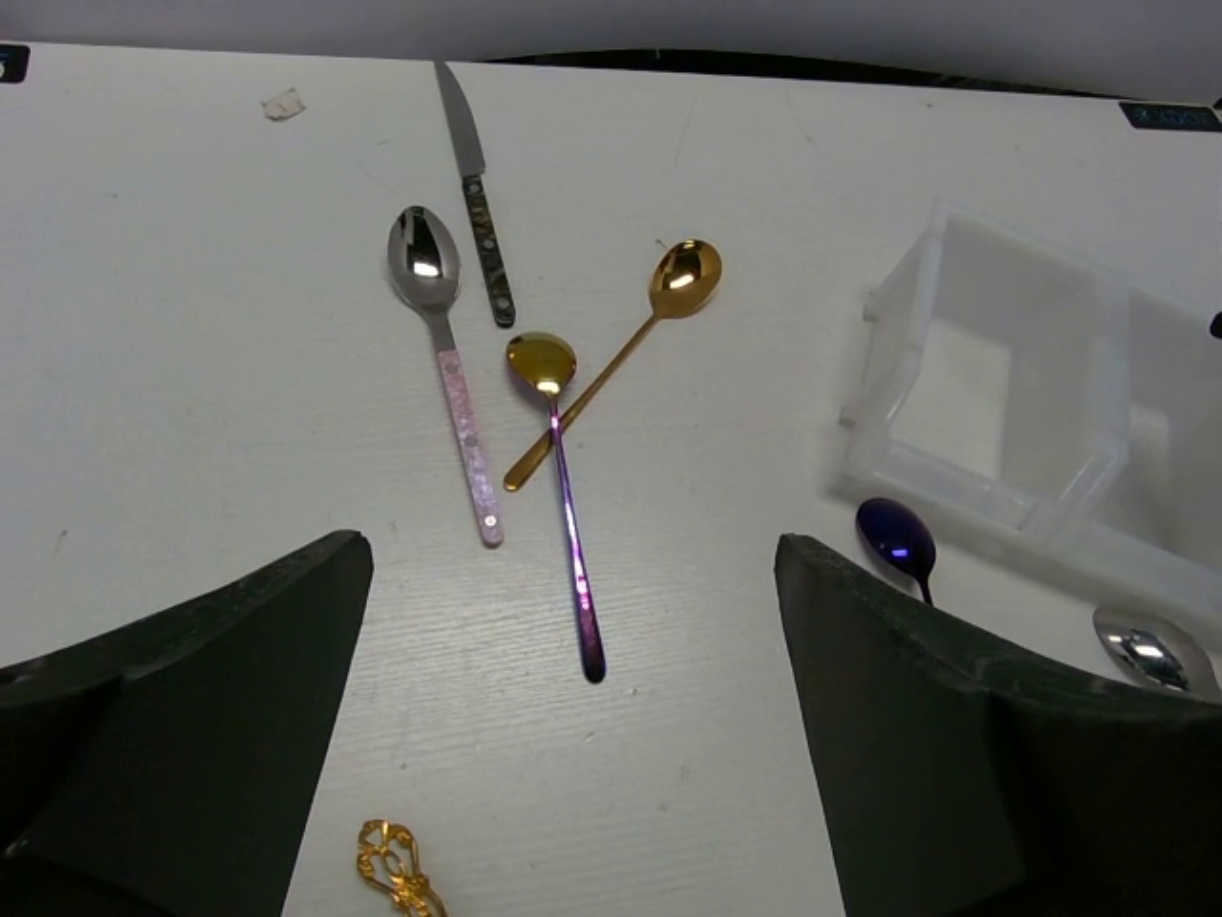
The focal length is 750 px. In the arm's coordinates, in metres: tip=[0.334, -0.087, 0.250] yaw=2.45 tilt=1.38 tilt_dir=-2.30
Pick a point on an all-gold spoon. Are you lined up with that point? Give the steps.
All-gold spoon: at (684, 281)
Where the gripper would land if lowered straight down: (486, 732)
Error right in the image ~ 0.100 m
Error up in the image ~ 0.267 m
Image right, in the arm's axes = (cos(yaw), sin(yaw)) = (cos(2.45), sin(2.45)) = (-0.770, 0.638)
Image up, in the arm's axes = (-sin(yaw), cos(yaw)) = (-0.638, -0.770)
Move = error right * image right + error up * image up = 0.100 * (-0.770, 0.638) + 0.267 * (-0.638, -0.770) = (-0.247, -0.142) m
New position = tip + move = (0.334, -0.087) + (-0.247, -0.142) = (0.087, -0.229) m
Length of the move = sqrt((-0.247)**2 + (-0.142)**2) = 0.285 m
Lined up (within 0.02 m)? 0.285 >= 0.02, so no
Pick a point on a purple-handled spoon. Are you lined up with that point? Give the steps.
Purple-handled spoon: at (569, 497)
Where the gripper would land if lowered straight down: (486, 732)
Error right in the image ~ 0.034 m
Error up in the image ~ 0.122 m
Image right, in the arm's axes = (cos(yaw), sin(yaw)) = (cos(2.45), sin(2.45)) = (-0.770, 0.638)
Image up, in the arm's axes = (-sin(yaw), cos(yaw)) = (-0.638, -0.770)
Move = error right * image right + error up * image up = 0.034 * (-0.770, 0.638) + 0.122 * (-0.638, -0.770) = (-0.104, -0.072) m
New position = tip + move = (0.334, -0.087) + (-0.104, -0.072) = (0.230, -0.159) m
Length of the move = sqrt((-0.104)**2 + (-0.072)**2) = 0.126 m
Lined up (within 0.02 m)? 0.126 >= 0.02, so no
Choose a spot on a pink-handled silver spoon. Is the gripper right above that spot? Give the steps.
Pink-handled silver spoon: at (449, 344)
Where the gripper would land if lowered straight down: (486, 732)
Error right in the image ~ -0.039 m
Error up in the image ~ 0.210 m
Image right, in the arm's axes = (cos(yaw), sin(yaw)) = (cos(2.45), sin(2.45)) = (-0.770, 0.638)
Image up, in the arm's axes = (-sin(yaw), cos(yaw)) = (-0.638, -0.770)
Move = error right * image right + error up * image up = -0.039 * (-0.770, 0.638) + 0.210 * (-0.638, -0.770) = (-0.104, -0.187) m
New position = tip + move = (0.334, -0.087) + (-0.104, -0.187) = (0.230, -0.274) m
Length of the move = sqrt((-0.104)**2 + (-0.187)**2) = 0.214 m
Lined up (within 0.02 m)? 0.214 >= 0.02, so no
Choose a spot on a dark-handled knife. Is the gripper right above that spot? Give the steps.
Dark-handled knife: at (478, 211)
Where the gripper would land if lowered straight down: (486, 732)
Error right in the image ~ -0.032 m
Error up in the image ~ 0.314 m
Image right, in the arm's axes = (cos(yaw), sin(yaw)) = (cos(2.45), sin(2.45)) = (-0.770, 0.638)
Image up, in the arm's axes = (-sin(yaw), cos(yaw)) = (-0.638, -0.770)
Move = error right * image right + error up * image up = -0.032 * (-0.770, 0.638) + 0.314 * (-0.638, -0.770) = (-0.176, -0.262) m
New position = tip + move = (0.334, -0.087) + (-0.176, -0.262) = (0.158, -0.349) m
Length of the move = sqrt((-0.176)**2 + (-0.262)**2) = 0.316 m
Lined up (within 0.02 m)? 0.316 >= 0.02, so no
